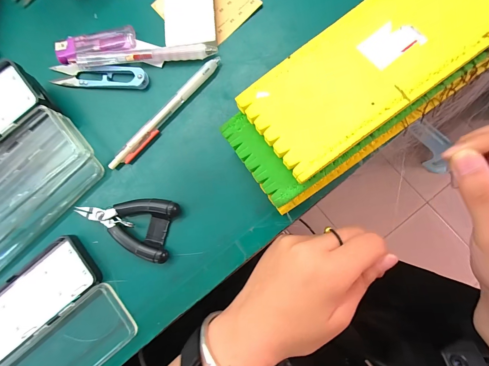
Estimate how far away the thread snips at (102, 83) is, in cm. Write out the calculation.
Edge pixels: (51, 81), (149, 84)
Real span across the line of sight ~ 9.7 cm
Span in pixels = sqrt((149 - 51)**2 + (84 - 81)**2) = 98 px
Focal length ~ 260 px
Distance from the camera = focal length * real span / span in pixels = 260 * 9.7 / 98 = 25.7 cm
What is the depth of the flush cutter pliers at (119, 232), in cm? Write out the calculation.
Edge pixels: (74, 207), (167, 234)
Real span across the line of sight ~ 8.7 cm
Span in pixels = sqrt((167 - 74)**2 + (234 - 207)**2) = 97 px
Distance from the camera = focal length * real span / span in pixels = 260 * 8.7 / 97 = 23.3 cm
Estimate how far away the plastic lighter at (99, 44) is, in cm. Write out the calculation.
Edge pixels: (55, 53), (135, 34)
Real span across the line of sight ~ 8.1 cm
Span in pixels = sqrt((135 - 55)**2 + (53 - 34)**2) = 82 px
Distance from the camera = focal length * real span / span in pixels = 260 * 8.1 / 82 = 25.7 cm
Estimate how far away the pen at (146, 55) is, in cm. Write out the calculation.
Edge pixels: (76, 60), (217, 50)
Real span across the line of sight ~ 13.4 cm
Span in pixels = sqrt((217 - 76)**2 + (60 - 50)**2) = 141 px
Distance from the camera = focal length * real span / span in pixels = 260 * 13.4 / 141 = 24.7 cm
